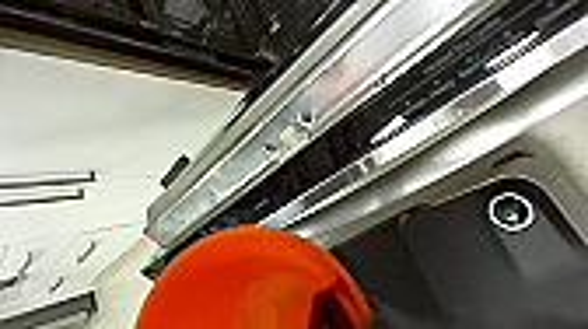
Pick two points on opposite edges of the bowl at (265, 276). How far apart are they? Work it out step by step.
Physical size ≈ 7.8 cm
Edge pixels: (162, 276), (348, 276)
Size in the image = 348 - 162 = 186 px
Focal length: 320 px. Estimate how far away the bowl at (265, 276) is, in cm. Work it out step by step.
Distance from the camera = focal length × physical size / size in the image = 320 × 7.8 / 186 = 13.4 cm
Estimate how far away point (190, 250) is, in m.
0.137
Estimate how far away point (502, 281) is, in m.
0.477
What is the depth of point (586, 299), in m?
0.414
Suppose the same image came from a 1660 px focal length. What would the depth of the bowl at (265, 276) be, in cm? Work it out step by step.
Distance from the camera = focal length × physical size / size in the image = 1660 × 7.8 / 186 = 69.6 cm
